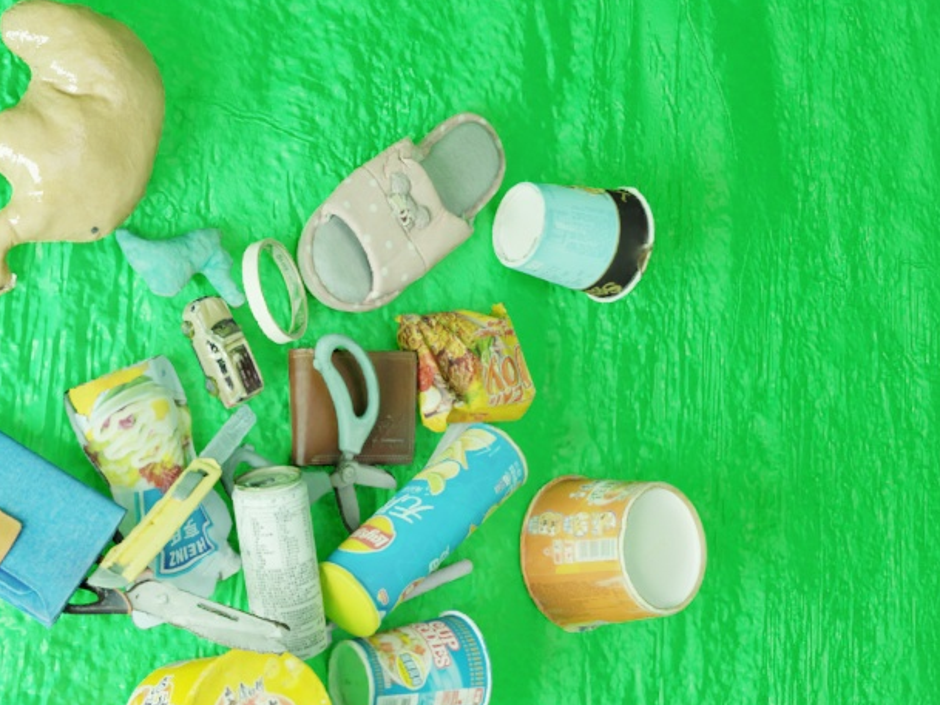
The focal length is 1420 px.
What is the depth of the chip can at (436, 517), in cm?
117.6
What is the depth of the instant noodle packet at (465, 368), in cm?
126.3
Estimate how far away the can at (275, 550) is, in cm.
110.2
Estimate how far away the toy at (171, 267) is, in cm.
110.8
